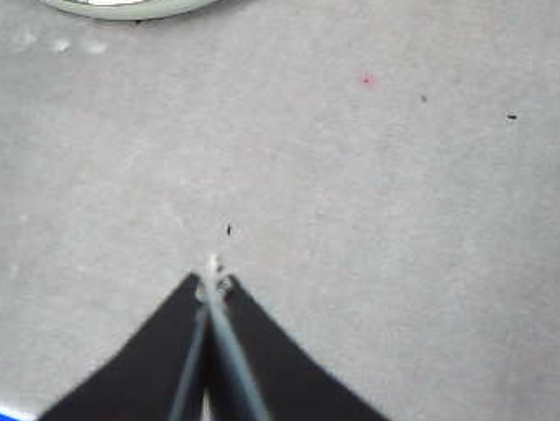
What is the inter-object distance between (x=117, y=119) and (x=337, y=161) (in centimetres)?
14.0

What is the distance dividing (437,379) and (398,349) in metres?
0.024

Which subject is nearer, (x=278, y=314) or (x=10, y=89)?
(x=278, y=314)

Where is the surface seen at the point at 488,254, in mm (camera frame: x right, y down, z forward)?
(115, 23, 427)

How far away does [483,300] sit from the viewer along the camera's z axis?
418 millimetres

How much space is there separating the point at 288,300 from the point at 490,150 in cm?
15.2

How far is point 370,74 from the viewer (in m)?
0.472

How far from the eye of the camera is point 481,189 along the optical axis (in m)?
0.442

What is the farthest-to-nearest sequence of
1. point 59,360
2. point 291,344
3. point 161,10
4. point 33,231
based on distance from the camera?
point 161,10 > point 33,231 > point 59,360 > point 291,344

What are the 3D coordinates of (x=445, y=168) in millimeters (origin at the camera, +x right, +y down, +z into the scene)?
(98, -25, 447)

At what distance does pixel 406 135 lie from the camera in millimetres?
456

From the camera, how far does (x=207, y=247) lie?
42.7 cm

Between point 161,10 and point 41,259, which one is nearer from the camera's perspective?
point 41,259

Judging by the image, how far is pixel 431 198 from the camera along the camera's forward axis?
1.444 feet

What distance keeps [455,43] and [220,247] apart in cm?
20.3

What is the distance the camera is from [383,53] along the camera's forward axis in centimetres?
47.9

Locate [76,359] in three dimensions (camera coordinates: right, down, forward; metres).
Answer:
(-0.110, 0.080, 0.401)

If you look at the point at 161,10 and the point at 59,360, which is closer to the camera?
the point at 59,360

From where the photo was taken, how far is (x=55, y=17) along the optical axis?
0.488 metres

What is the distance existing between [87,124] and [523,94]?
27.1cm

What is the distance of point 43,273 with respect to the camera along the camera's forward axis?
16.51 inches

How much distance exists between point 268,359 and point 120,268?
335mm

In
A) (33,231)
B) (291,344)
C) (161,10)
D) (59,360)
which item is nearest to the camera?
(291,344)
